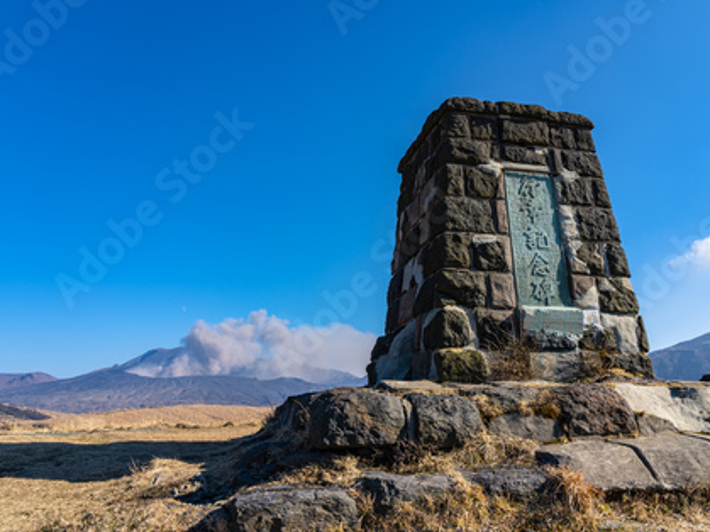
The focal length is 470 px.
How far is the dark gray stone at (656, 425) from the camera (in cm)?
369.0
